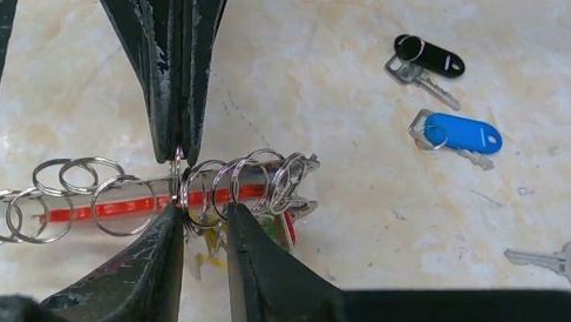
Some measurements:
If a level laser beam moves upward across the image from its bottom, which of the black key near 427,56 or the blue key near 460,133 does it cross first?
The blue key
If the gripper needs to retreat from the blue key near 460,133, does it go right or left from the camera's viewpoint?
Left
